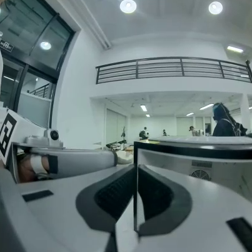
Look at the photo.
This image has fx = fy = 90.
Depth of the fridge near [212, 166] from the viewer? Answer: 0.29 meters
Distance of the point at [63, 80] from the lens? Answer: 2.20 meters
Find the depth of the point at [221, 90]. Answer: 1.92 meters
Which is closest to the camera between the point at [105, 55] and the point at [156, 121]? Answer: the point at [105, 55]
